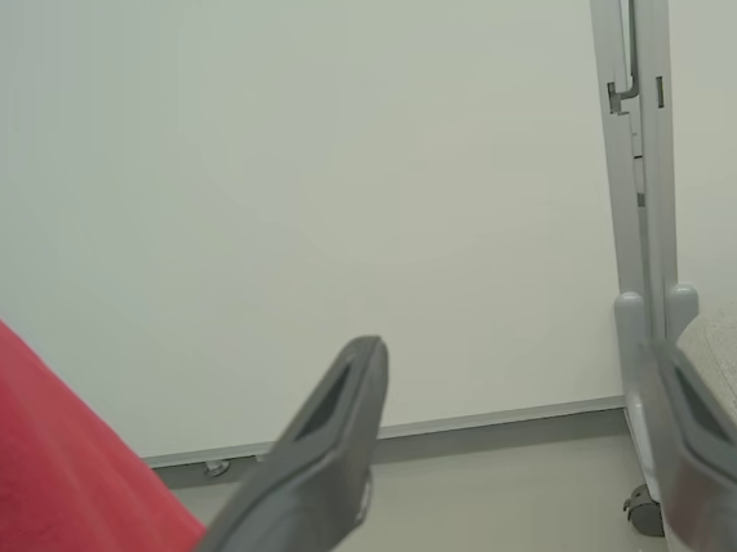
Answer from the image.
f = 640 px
Query: Range to the point at x=96, y=75?
Result: Roughly 82.1 cm from the viewpoint.
Query: Which is nearest the camera out of the point at x=675, y=72 and the point at x=617, y=342?
Result: Looks like the point at x=675, y=72.
Query: What is the depth value of the point at x=464, y=101?
Result: About 74.3 cm from the camera.
